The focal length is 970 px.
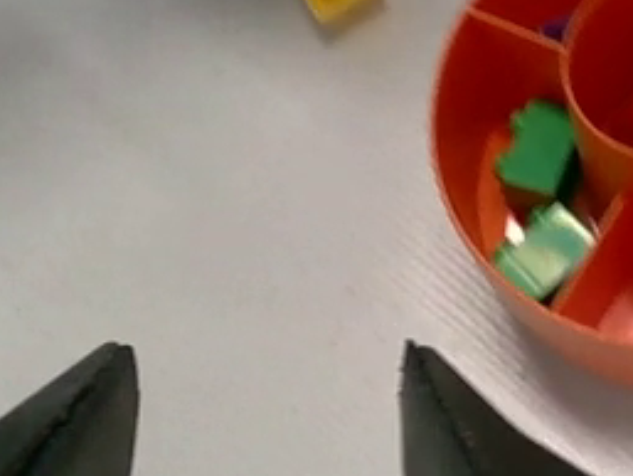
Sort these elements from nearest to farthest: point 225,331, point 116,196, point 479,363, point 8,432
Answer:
point 8,432
point 479,363
point 225,331
point 116,196

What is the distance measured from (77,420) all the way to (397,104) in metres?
0.319

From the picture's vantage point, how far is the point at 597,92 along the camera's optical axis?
11.01 inches

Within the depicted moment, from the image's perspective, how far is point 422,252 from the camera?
38.8 centimetres

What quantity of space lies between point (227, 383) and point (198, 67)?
0.502 ft

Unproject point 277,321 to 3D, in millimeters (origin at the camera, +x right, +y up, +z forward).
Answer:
(-16, -35, 399)

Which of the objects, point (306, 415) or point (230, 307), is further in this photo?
point (230, 307)

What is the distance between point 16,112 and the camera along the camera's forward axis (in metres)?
0.485

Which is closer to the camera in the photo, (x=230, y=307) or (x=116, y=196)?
(x=230, y=307)

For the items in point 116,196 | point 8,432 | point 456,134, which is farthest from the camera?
point 116,196

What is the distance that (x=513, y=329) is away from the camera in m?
0.366

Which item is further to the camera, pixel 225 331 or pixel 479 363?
pixel 225 331

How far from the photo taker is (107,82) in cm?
47.2

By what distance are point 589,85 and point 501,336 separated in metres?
0.122

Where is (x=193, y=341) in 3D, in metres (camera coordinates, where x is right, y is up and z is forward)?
(-0.052, -0.044, 0.409)

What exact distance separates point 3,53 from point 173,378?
8.25 inches

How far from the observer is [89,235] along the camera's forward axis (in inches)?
17.51

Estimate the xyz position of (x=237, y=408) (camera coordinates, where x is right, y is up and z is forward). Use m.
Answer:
(-0.032, -0.069, 0.392)

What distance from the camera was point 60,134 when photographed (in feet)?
1.546

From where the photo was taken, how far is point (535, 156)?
1.048ft

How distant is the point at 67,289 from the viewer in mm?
439

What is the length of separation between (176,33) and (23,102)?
87mm

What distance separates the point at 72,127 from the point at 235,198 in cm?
10.1
